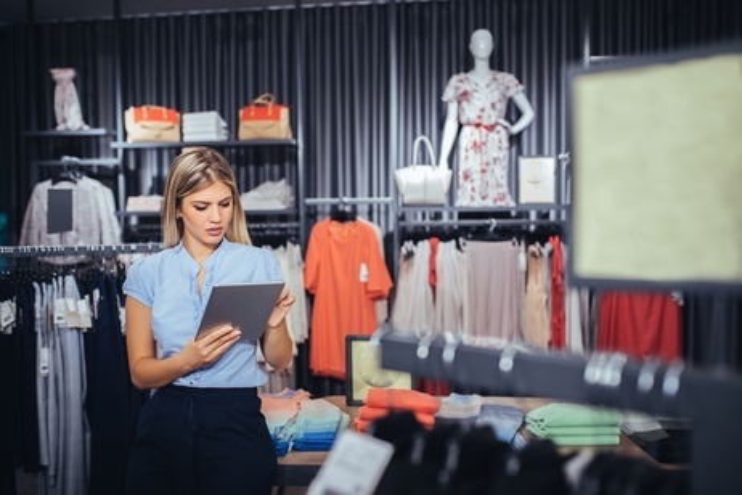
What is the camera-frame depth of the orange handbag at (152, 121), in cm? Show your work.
Opposite edges: (124, 124), (180, 123)
Actual size across the line of sight ≈ 37.2 cm
Size in pixels = √((180 − 124)² + (124 − 123)²) = 56 px
Focal length ≈ 660 px
Depth = focal length × actual size / size in pixels = 660 × 37.2 / 56 = 438.4 cm
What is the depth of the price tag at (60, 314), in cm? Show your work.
Opposite edges: (60, 297), (61, 327)
Actual size across the line of sight ≈ 13.5 cm
Size in pixels = √((61 − 60)² + (327 − 297)²) = 30 px
Depth = focal length × actual size / size in pixels = 660 × 13.5 / 30 = 297.0 cm
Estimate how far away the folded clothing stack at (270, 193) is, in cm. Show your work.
Opposite edges: (240, 200), (293, 192)
Actual size across the line of sight ≈ 35.5 cm
Size in pixels = √((293 − 240)² + (200 − 192)²) = 54 px
Depth = focal length × actual size / size in pixels = 660 × 35.5 / 54 = 433.9 cm
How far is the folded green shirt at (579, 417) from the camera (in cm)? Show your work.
Opposite edges: (525, 415), (621, 415)
Actual size across the line of sight ≈ 30.4 cm
Size in pixels = 621 − 525 = 96 px
Depth = focal length × actual size / size in pixels = 660 × 30.4 / 96 = 209.0 cm
